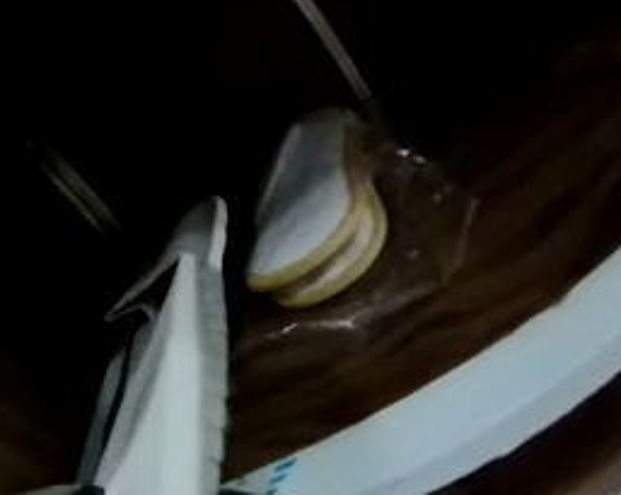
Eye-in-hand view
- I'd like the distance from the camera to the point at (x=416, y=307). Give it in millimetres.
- 154 millimetres.
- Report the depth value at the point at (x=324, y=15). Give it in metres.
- 0.463 metres.
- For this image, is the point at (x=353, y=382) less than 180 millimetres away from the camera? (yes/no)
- Yes.
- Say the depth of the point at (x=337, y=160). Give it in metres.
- 0.251 metres.
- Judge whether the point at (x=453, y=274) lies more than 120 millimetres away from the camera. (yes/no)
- Yes.
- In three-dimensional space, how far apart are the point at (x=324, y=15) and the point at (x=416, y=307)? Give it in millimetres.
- 442 millimetres.
